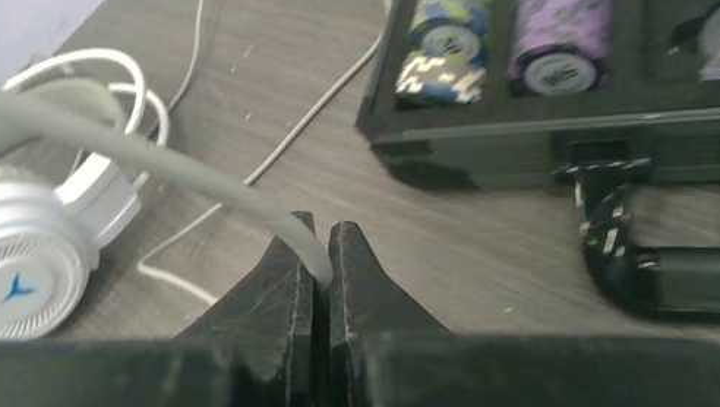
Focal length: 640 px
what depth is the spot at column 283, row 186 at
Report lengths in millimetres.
361
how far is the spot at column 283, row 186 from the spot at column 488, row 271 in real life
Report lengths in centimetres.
13.3
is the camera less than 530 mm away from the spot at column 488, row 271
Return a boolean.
True
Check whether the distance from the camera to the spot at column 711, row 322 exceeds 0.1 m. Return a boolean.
True
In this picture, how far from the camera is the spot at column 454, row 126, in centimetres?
26.4
